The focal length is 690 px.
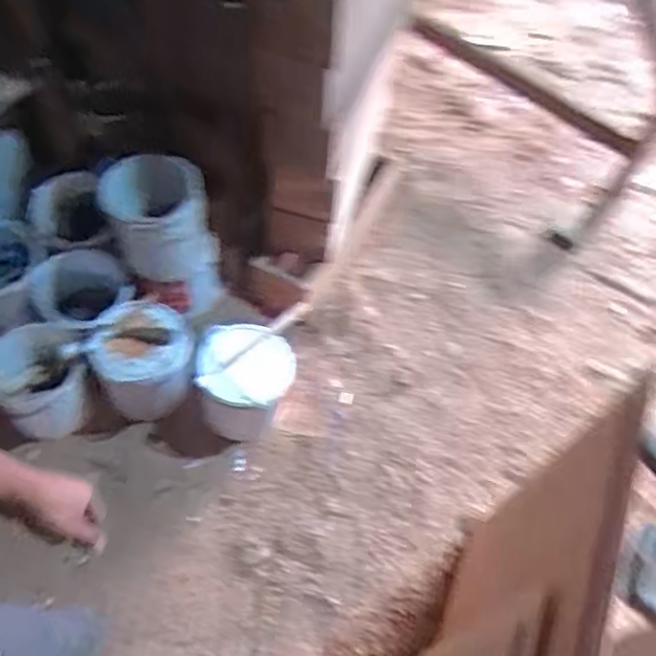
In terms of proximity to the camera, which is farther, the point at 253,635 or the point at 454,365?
the point at 454,365

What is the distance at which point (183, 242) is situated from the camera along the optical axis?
1.412m

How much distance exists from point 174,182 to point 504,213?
886 mm

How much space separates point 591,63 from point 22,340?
5.844 ft

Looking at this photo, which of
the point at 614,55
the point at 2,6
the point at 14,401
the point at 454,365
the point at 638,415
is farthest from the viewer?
the point at 614,55

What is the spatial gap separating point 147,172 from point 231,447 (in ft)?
1.910

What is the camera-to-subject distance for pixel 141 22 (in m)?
1.324

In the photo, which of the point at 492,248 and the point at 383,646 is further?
the point at 492,248

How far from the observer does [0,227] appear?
1371mm

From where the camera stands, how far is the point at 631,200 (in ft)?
5.872

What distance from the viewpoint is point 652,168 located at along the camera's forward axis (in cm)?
182.9

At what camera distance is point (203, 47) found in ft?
4.099

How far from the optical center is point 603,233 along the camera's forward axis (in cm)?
171.9

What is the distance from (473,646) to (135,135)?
120.3cm

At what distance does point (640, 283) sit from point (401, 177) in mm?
645

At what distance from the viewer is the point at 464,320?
161.3cm

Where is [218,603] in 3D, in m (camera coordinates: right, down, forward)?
(-0.206, 0.519, 1.295)

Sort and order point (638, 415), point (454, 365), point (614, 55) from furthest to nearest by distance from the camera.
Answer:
point (614, 55) > point (454, 365) > point (638, 415)

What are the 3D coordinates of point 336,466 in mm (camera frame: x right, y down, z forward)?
(19, 290, 1433)

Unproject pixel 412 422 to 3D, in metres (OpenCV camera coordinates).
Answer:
(0.183, 0.206, 1.493)

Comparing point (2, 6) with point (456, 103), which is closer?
point (2, 6)

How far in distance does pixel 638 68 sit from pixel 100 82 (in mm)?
1544

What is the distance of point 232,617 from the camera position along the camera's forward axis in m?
1.287
